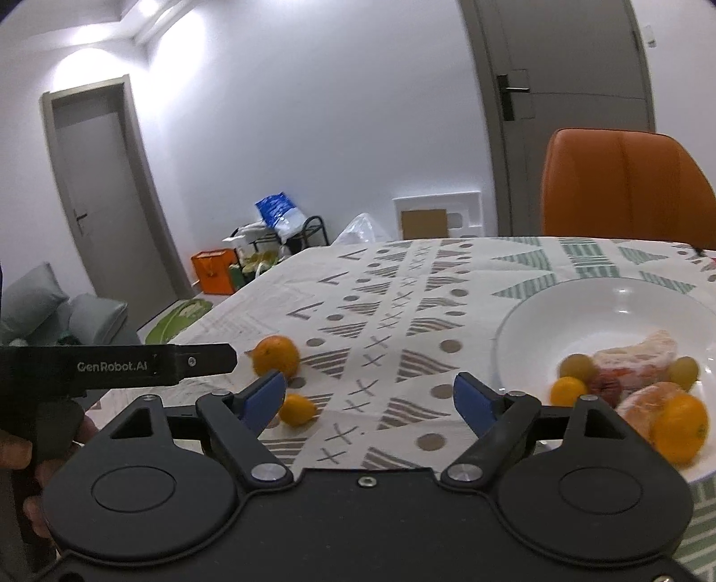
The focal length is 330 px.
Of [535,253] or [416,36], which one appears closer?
[535,253]

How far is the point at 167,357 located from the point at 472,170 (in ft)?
5.467

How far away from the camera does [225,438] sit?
66 millimetres

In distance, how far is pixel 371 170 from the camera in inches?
68.97

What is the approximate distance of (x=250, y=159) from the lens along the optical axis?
2.019 meters

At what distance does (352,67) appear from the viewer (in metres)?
1.491

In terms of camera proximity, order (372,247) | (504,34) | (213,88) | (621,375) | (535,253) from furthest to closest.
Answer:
(213,88) > (504,34) > (372,247) > (535,253) > (621,375)

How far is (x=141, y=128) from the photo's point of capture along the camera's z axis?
6.763 ft

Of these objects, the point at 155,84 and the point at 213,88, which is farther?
the point at 155,84

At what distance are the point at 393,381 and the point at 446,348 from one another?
54 mm

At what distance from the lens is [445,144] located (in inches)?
60.16

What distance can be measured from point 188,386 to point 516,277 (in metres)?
0.377

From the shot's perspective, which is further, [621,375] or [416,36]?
[416,36]

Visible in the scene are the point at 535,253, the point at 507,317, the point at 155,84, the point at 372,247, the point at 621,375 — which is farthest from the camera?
the point at 155,84

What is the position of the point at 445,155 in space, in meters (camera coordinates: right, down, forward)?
(0.436, -0.688, 1.555)

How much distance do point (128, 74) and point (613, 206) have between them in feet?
10.405

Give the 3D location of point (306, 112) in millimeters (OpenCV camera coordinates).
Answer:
(-304, -1028, 1722)

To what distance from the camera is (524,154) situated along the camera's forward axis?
137.9 centimetres

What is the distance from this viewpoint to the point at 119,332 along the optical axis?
1.315 meters

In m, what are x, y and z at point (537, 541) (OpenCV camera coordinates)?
(0.027, 0.038, 0.034)

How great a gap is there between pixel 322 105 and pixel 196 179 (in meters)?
1.233

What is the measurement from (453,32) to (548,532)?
5.897 feet

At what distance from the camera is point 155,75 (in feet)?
6.413
